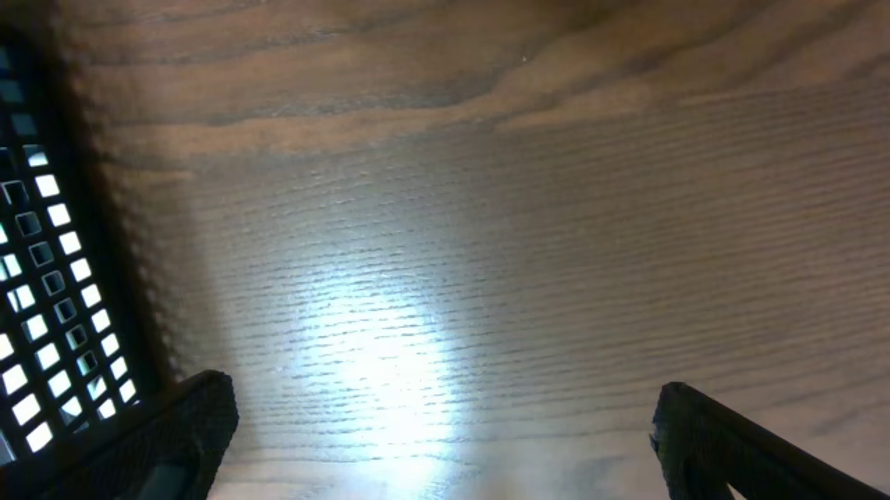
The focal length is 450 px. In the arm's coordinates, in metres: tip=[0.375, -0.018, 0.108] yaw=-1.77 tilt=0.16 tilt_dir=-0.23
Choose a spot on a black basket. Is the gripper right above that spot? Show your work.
Black basket: pixel (78, 370)
Where the gripper would land: (440, 253)
Error right in the image ≈ -0.147 m
Error up in the image ≈ -0.038 m
Image right, in the arm's axes = (cos(yaw), sin(yaw)) = (cos(-1.77), sin(-1.77)) = (-0.198, -0.980)
Image up, in the arm's axes = (-sin(yaw), cos(yaw)) = (0.980, -0.198)
Move = error right × image right + error up × image up = -0.147 × (-0.198, -0.980) + (-0.038) × (0.980, -0.198) = (-0.008, 0.152) m
New position = tip + move = (0.375, -0.018) + (-0.008, 0.152) = (0.367, 0.134) m
Distance to move = √((-0.008)² + 0.152²) = 0.152 m
Lined up (within 0.02 m)? 0.152 ≥ 0.02, so no
